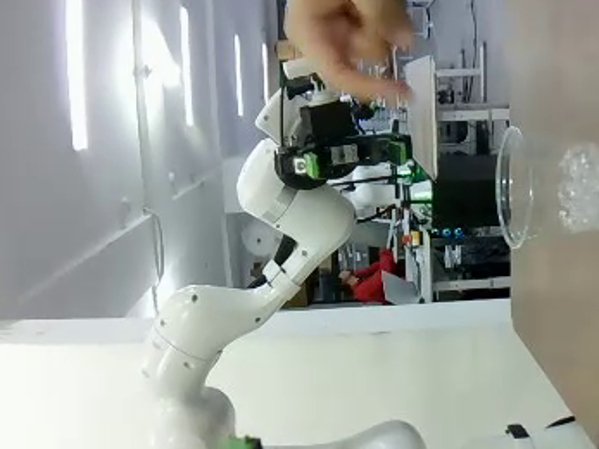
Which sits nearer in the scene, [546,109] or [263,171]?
[263,171]

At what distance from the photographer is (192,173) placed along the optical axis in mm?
4451

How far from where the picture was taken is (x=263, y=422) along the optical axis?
123.7 cm

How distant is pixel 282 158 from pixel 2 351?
3.336ft

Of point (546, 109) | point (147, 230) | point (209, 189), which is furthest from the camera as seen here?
point (209, 189)

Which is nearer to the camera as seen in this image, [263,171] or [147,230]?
[263,171]

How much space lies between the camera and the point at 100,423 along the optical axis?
136.8 centimetres

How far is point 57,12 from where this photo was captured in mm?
2740

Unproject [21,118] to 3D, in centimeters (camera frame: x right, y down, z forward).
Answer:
(-119.1, -45.4, 249.5)

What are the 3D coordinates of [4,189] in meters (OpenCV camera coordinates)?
(-1.204, -0.151, 2.377)

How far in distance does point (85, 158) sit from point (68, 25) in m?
0.662

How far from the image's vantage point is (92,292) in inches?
118.21

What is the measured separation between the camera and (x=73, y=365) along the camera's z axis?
53.91 inches

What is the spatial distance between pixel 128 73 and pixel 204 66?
1.235 meters

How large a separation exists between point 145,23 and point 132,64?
0.294 meters

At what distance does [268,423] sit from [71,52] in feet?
7.634

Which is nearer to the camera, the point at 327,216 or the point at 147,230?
the point at 327,216

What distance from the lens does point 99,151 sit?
3.155 metres

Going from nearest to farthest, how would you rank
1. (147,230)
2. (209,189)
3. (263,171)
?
(263,171) → (147,230) → (209,189)

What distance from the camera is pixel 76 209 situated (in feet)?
9.649

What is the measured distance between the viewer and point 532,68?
101.6 cm

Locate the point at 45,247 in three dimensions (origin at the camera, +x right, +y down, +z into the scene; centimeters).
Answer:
(-113.4, 9.4, 266.0)

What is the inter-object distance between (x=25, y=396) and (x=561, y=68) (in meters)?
1.344
